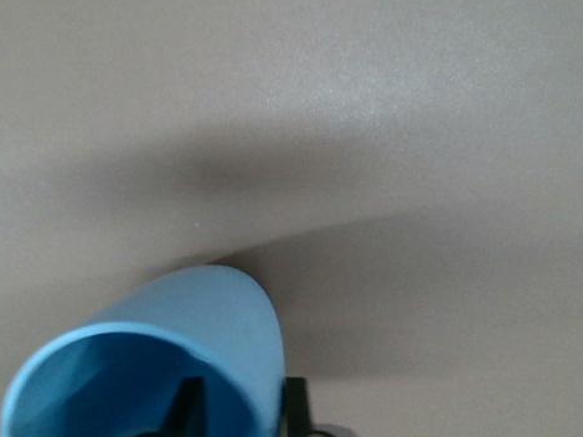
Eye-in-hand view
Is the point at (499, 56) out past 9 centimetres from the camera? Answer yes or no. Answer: yes
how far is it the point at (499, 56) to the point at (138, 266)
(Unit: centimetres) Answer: That's roughly 18.8 centimetres.
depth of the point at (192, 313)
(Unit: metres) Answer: It's about 0.140 metres away.
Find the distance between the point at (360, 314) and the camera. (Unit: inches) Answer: Depth: 9.0 inches.
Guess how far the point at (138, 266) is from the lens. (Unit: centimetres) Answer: Approximately 23.1 centimetres.
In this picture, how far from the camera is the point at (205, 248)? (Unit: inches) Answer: Around 9.0 inches.
